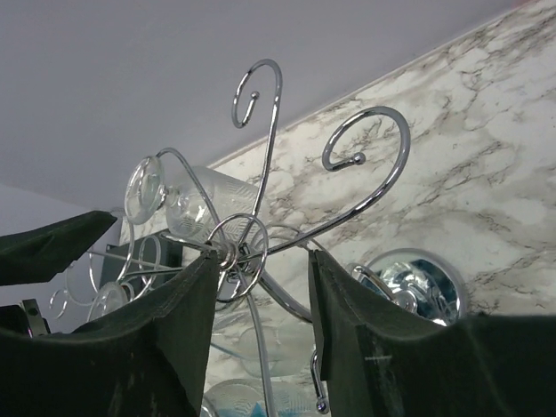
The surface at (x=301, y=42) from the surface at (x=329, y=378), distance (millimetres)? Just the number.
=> 526
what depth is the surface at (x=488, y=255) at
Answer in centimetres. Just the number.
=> 41.0
